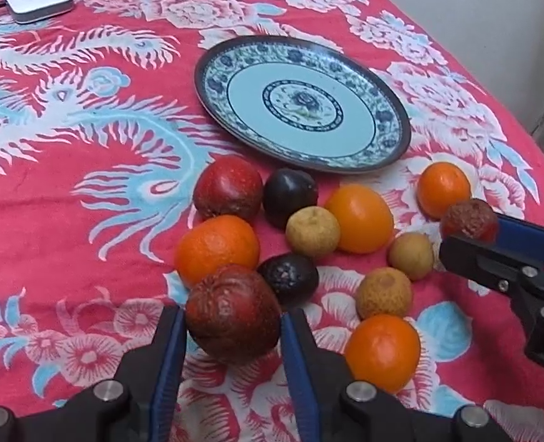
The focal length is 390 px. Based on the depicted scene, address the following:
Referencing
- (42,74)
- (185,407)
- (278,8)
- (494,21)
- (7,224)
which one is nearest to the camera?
(185,407)

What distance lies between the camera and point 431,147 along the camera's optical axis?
265mm

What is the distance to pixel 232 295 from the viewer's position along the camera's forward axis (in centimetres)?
11.3

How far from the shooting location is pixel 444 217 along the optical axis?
17.6cm

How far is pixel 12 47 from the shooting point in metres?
0.230

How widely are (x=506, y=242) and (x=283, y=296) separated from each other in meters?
0.125

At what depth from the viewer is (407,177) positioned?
0.770ft

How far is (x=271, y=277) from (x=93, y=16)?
0.287 meters

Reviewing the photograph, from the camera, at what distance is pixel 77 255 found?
15.0 cm

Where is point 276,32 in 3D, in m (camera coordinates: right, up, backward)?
(0.008, 0.174, -0.324)

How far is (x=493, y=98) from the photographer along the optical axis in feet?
1.227

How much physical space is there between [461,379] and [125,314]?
0.157 meters

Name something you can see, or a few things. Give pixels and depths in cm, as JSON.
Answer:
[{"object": "blue-patterned plate", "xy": [390, 129], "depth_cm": 25.0}, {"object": "red floral cloth", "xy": [27, 167], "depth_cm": 17.1}]

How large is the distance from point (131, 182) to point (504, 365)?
21.9cm

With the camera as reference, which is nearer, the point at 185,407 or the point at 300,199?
the point at 185,407

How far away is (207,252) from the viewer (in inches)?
5.44

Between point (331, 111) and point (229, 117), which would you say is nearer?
point (229, 117)

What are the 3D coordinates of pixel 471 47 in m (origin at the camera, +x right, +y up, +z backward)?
(0.409, 0.343, -0.638)
